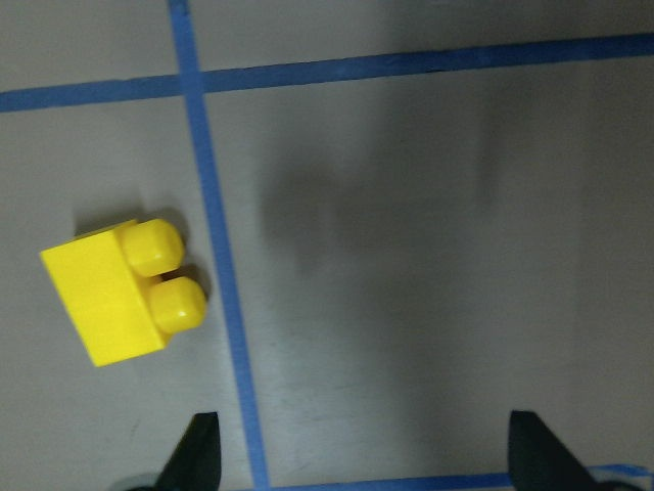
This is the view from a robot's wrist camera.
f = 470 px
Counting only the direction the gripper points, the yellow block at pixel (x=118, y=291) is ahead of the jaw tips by 0.054 meters.
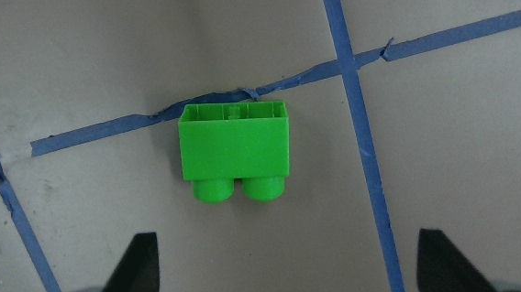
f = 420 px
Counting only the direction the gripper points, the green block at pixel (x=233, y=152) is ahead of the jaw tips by 0.086 meters.
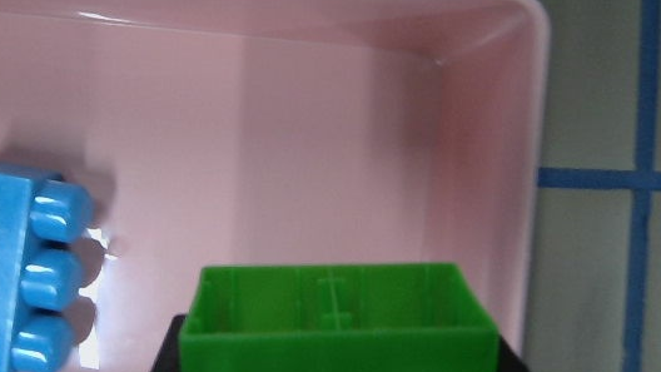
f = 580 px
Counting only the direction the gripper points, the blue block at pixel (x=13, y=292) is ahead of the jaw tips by 0.105 meters.
